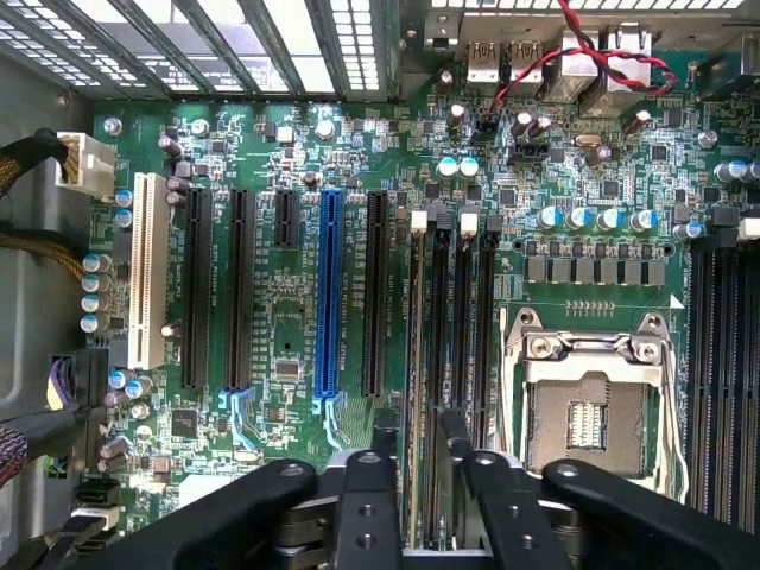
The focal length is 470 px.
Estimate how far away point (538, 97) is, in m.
0.207
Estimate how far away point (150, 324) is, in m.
0.201
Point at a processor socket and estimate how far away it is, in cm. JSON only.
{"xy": [588, 410], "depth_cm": 20.5}
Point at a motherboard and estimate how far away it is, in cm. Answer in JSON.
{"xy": [286, 331], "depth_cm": 21.3}
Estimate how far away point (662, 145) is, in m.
0.206
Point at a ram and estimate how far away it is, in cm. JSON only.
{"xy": [417, 331], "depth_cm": 20.8}
